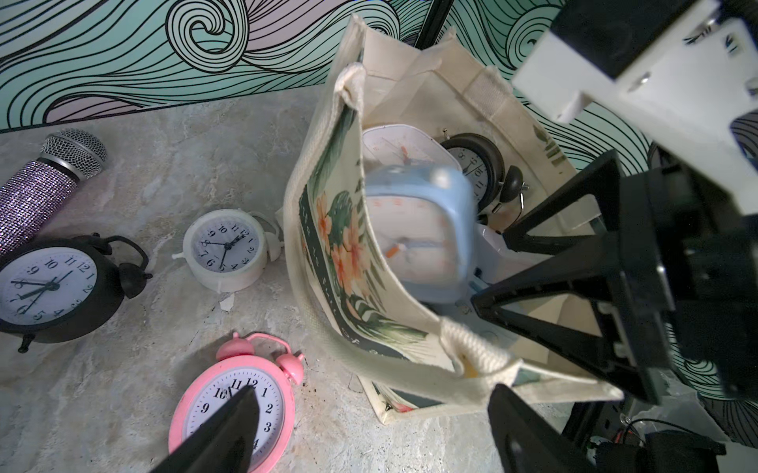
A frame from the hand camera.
Input: Could you estimate how far the pink clock at pixel (241, 368) is from the fingertips of the gripper? Reply in plain English.
Output: 0.237 m away.
Input: What is the lateral distance, with direction, from the gripper tips to the alarm clock at pixel (227, 245)? Reply in plain English.
Output: Roughly 0.173 m to the left for the alarm clock at pixel (227, 245).
Input: Would the gripper still be short of the alarm clock at pixel (227, 245) after advancing 0.09 m in the direction it points? Write 1 for yes and 0 for no.
Output: 1
